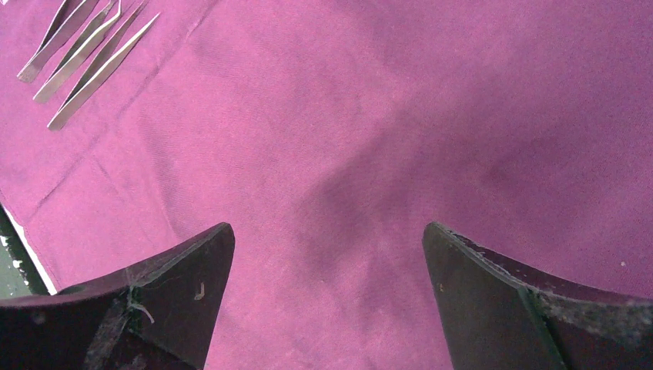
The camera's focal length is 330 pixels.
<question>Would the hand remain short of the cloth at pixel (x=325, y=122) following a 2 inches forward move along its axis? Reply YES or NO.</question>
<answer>YES</answer>
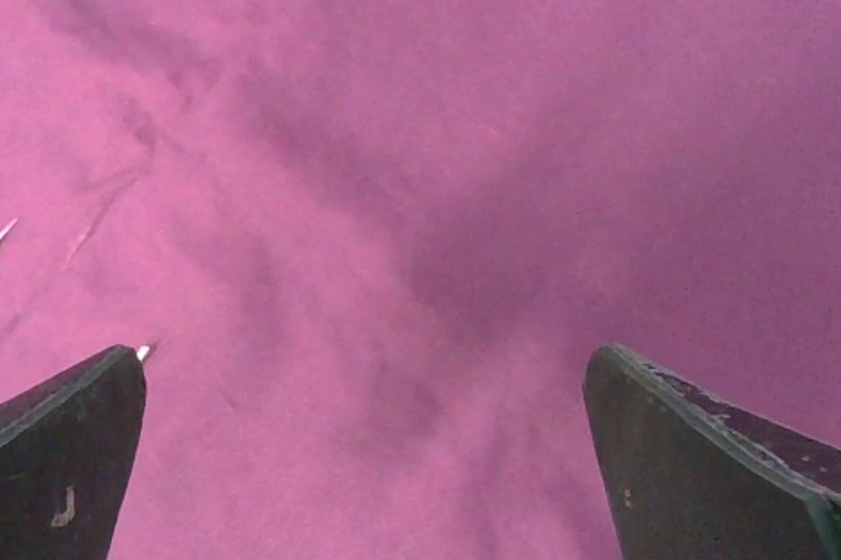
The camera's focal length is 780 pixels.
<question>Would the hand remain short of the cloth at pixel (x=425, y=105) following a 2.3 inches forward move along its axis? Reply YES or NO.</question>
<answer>YES</answer>
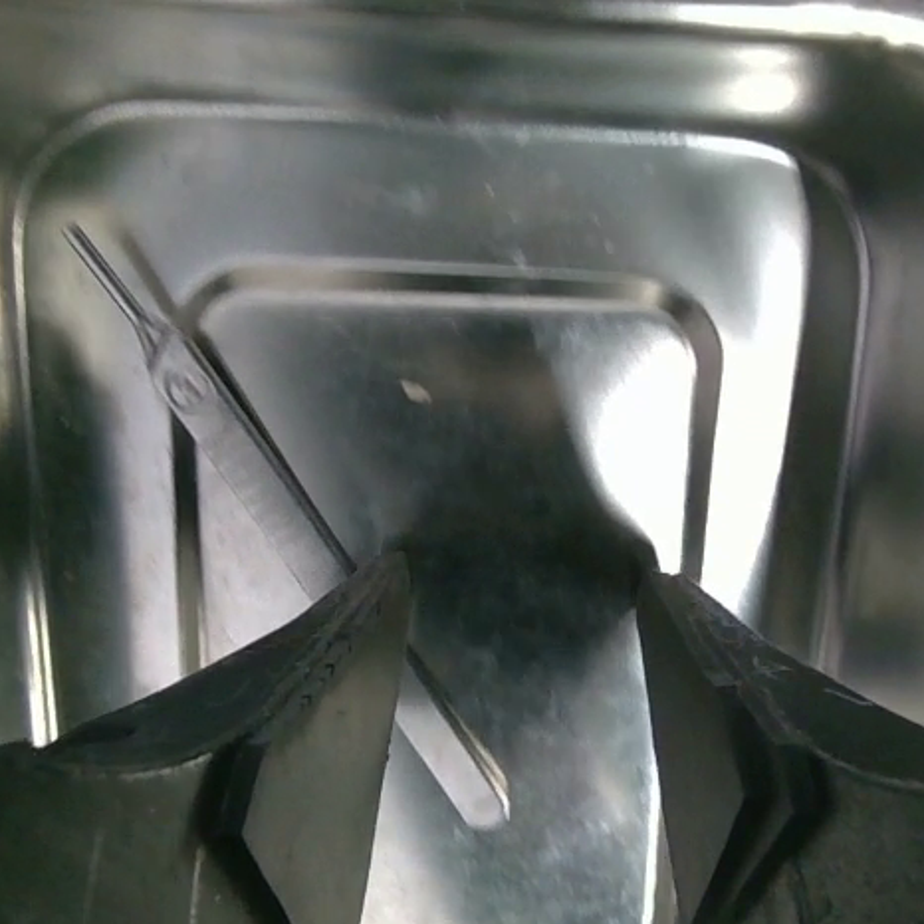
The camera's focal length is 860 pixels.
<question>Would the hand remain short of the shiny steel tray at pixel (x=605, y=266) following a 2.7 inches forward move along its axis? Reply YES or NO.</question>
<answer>NO</answer>
